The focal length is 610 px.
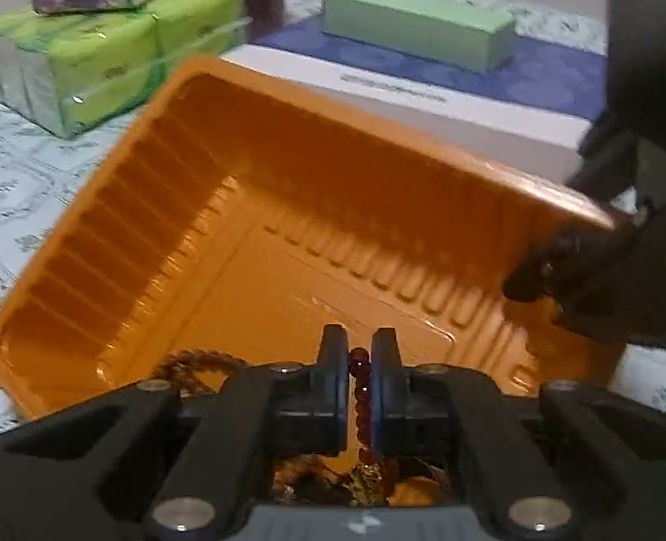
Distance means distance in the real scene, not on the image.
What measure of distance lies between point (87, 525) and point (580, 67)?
606mm

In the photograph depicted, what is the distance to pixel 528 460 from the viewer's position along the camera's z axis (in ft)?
0.241

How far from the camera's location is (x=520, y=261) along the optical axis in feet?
0.856

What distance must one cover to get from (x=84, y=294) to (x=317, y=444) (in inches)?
9.74

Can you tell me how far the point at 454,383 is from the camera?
0.103 metres

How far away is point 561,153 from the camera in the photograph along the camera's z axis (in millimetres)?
416

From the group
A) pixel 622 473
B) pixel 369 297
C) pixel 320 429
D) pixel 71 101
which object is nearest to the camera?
pixel 622 473

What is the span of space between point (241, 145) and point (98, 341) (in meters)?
0.139

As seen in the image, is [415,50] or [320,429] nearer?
[320,429]

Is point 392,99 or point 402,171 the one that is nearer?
point 402,171

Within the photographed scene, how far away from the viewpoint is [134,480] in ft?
0.256

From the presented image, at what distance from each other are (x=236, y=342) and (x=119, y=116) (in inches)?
14.26

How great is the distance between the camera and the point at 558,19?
0.849 meters

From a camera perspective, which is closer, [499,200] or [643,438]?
[643,438]

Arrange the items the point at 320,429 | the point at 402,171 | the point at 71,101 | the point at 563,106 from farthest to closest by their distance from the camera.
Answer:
the point at 71,101, the point at 563,106, the point at 402,171, the point at 320,429

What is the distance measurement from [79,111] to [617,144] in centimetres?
48.8

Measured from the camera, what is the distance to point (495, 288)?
0.284 meters

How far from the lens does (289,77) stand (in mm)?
502

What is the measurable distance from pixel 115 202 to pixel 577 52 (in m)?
0.517

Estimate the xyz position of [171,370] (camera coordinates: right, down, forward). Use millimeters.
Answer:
(-84, 53, 307)

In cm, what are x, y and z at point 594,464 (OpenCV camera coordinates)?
(3.5, 2.7, 7.4)

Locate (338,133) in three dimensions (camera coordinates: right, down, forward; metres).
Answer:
(0.002, -0.065, 0.282)

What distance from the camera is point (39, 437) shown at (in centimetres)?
8.0
